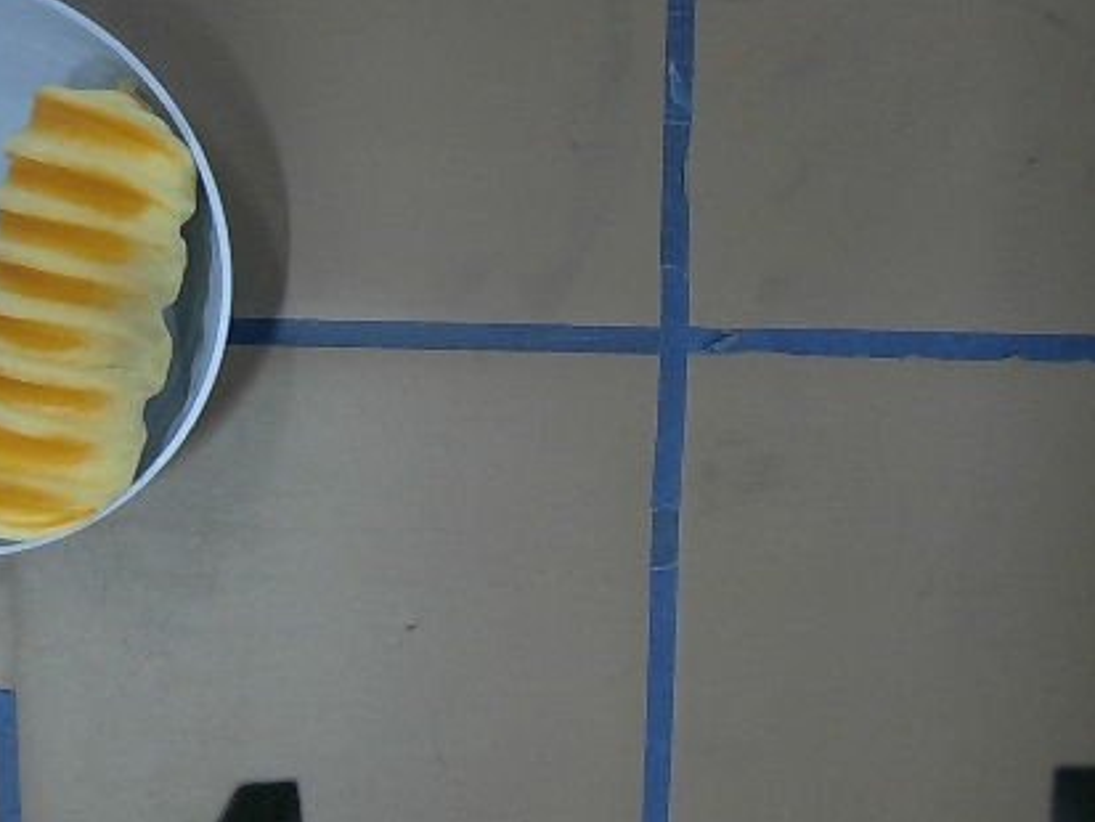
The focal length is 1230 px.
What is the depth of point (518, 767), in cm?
46.5
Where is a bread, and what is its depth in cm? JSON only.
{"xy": [70, 346], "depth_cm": 39.5}
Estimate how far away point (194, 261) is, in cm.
43.3
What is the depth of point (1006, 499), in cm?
45.1
